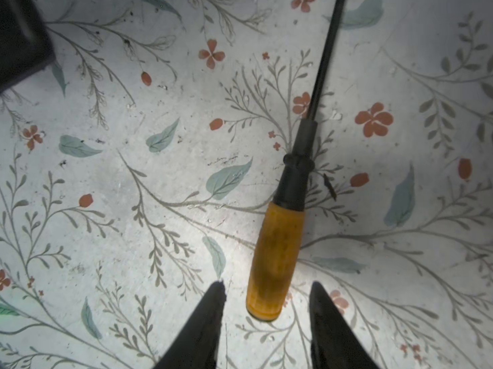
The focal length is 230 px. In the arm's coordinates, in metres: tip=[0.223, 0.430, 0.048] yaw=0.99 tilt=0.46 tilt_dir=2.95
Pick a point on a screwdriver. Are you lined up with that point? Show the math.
Screwdriver: at (281, 231)
Where the gripper would land: (270, 275)
Offset right in the image ≈ 0.006 m
Offset up in the image ≈ 0.020 m
Image right, in the arm's axes = (cos(yaw), sin(yaw)) = (cos(0.99), sin(0.99)) = (0.549, 0.836)
Image up, in the arm's axes = (-sin(yaw), cos(yaw)) = (-0.836, 0.549)
Move = offset right × image right + offset up × image up = 0.006 × (0.549, 0.836) + 0.020 × (-0.836, 0.549) = (-0.013, 0.016) m
New position = tip + move = (0.223, 0.430) + (-0.013, 0.016) = (0.210, 0.446) m
Length of the move = √((-0.013)² + 0.016²) = 0.021 m
Lined up (within 0.02 m)? 0.021 ≥ 0.02, so no
